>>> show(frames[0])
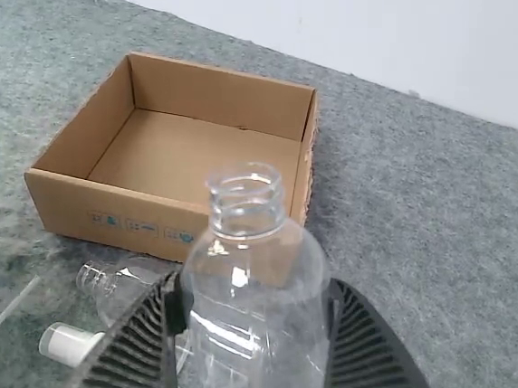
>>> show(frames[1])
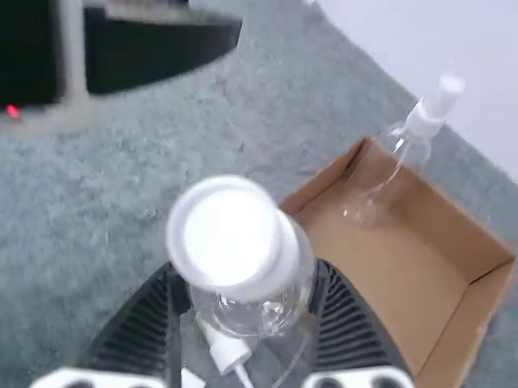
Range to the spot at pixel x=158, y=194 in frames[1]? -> 11.8 inches
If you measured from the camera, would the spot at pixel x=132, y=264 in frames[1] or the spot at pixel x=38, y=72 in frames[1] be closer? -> the spot at pixel x=38, y=72 in frames[1]
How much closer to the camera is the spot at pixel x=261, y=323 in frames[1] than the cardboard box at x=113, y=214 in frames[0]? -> 4.8 inches
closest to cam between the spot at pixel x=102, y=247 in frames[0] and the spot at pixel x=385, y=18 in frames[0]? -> the spot at pixel x=102, y=247 in frames[0]
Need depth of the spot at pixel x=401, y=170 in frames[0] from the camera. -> 13.3 inches
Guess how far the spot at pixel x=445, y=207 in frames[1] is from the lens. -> 12.2 inches
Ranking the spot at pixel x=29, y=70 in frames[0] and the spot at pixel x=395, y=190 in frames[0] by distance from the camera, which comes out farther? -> the spot at pixel x=29, y=70 in frames[0]
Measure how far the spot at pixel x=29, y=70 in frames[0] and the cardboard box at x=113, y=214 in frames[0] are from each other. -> 8.8 inches
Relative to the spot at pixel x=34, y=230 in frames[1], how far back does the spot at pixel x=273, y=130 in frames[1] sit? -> 4.8 inches
